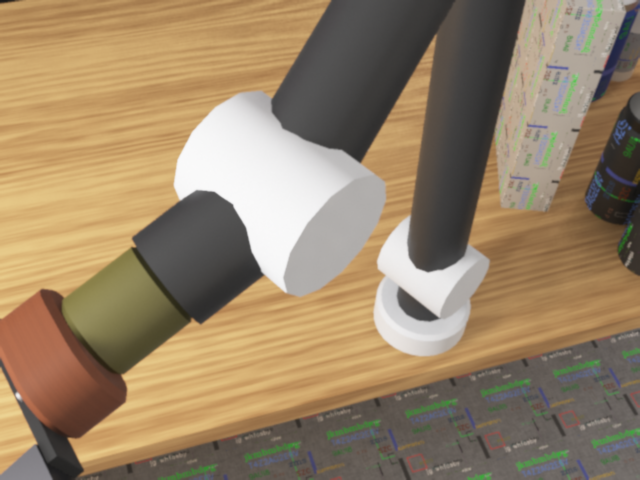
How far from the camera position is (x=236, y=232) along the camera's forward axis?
416 mm

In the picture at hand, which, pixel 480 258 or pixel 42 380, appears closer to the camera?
pixel 42 380

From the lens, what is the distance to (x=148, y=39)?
1160 mm

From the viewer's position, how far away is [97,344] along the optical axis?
41.3 centimetres

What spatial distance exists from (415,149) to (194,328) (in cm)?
35.1

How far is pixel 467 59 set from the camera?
602mm

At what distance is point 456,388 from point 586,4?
99.9 cm

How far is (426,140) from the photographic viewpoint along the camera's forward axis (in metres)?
0.690

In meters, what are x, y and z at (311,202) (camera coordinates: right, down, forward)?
(-0.004, -0.017, 0.400)

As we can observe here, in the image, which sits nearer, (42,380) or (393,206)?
(42,380)

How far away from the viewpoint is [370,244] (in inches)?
38.21

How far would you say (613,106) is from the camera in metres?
1.134

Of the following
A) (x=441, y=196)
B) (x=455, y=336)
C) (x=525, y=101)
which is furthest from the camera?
(x=525, y=101)

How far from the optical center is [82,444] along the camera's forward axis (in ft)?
2.647

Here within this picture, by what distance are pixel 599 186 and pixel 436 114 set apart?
0.393 m

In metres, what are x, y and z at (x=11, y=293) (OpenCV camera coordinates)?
(-0.307, 0.053, 0.903)

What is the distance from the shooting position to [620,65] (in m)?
1.144

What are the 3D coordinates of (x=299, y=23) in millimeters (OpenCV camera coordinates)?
(-27, -286, 1199)

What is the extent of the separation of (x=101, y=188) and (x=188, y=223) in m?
0.608

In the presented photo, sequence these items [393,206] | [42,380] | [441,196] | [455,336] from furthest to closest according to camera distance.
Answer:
[393,206], [455,336], [441,196], [42,380]

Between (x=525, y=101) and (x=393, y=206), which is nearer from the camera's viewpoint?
(x=525, y=101)

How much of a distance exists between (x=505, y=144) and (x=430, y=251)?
11.32 inches

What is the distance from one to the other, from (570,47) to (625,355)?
1057 millimetres
